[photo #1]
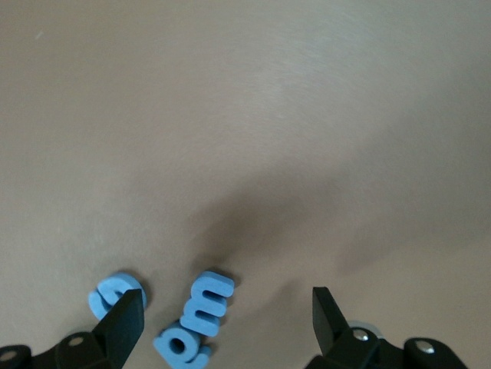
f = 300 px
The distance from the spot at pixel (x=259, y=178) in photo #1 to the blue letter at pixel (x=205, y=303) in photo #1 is 8.1 centimeters.
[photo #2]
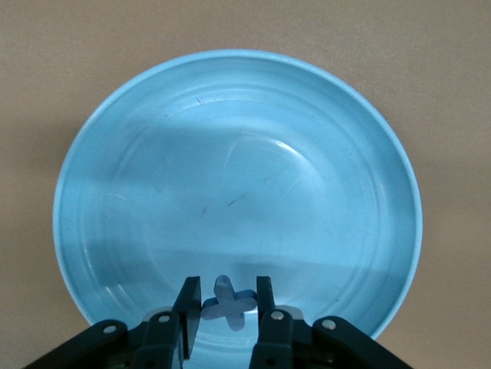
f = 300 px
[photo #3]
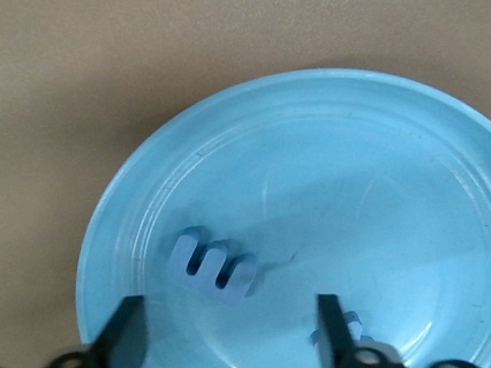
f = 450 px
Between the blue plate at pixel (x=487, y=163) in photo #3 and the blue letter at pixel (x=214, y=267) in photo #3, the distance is 11.8 centimeters.
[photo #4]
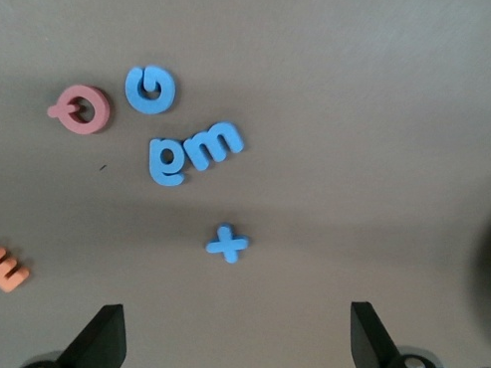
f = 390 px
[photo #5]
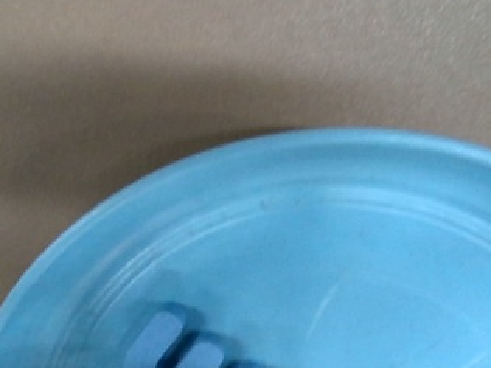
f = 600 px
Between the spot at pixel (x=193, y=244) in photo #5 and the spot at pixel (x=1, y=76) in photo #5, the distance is 6.6 centimeters.
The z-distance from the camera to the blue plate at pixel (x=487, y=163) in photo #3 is 17.0 centimeters.
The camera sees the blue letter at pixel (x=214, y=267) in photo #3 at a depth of 19.3 centimeters.
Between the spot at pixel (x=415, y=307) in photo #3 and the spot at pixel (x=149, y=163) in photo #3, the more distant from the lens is the spot at pixel (x=415, y=307) in photo #3.
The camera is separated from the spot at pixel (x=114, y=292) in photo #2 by 17.9 centimeters.
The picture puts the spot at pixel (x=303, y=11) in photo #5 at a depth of 15.1 centimeters.
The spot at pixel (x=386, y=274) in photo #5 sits 15.7 centimeters from the camera.
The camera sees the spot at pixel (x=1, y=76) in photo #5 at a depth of 15.5 centimeters.
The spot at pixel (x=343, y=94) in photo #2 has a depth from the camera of 14.4 centimeters.
